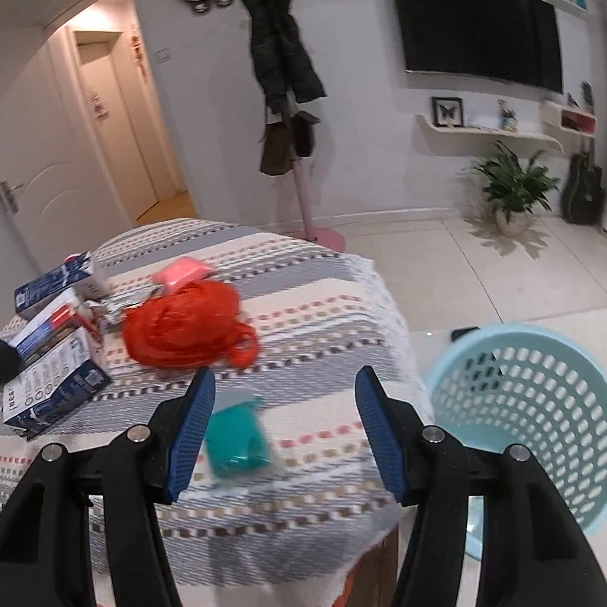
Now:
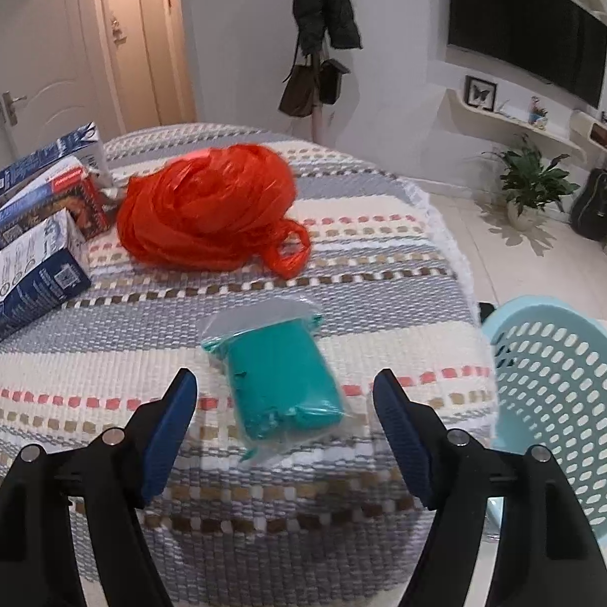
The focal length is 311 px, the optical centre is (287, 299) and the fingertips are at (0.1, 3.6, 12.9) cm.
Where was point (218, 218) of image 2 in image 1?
[186, 340]
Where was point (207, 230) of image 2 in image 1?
[182, 346]
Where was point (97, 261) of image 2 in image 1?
[114, 363]
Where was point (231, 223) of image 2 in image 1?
[197, 340]
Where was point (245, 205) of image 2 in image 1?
[202, 329]
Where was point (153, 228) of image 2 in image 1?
[146, 349]
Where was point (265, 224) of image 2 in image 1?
[221, 336]
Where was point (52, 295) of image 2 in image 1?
[85, 391]
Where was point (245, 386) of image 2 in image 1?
[211, 447]
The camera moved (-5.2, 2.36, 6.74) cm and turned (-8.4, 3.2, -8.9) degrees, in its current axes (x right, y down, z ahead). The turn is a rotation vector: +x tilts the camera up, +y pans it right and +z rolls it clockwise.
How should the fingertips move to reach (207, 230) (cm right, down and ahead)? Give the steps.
In image 1: (182, 346)
Lens distortion: too large to triangulate
Depth ≈ 14.4 cm
Right of the camera ≈ -3.9 cm
Down from the camera ≈ -3.3 cm
From the fingertips = (right, down, depth) - fingertips = (-3.9, -3.3, 14.4) - (0.1, 3.6, 12.9) = (-4.0, -6.9, 1.5) cm
Between the fingers? no
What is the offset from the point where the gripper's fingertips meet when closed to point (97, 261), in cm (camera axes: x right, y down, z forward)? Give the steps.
In image 1: (114, 363)
Lens distortion: too large to triangulate
Depth ≈ 19.4 cm
Right of the camera ≈ -13.8 cm
Down from the camera ≈ -2.7 cm
From the fingertips = (right, down, depth) - fingertips = (-13.8, -2.7, 19.4) - (0.1, 3.6, 12.9) = (-13.9, -6.3, 6.5) cm
Between the fingers? no
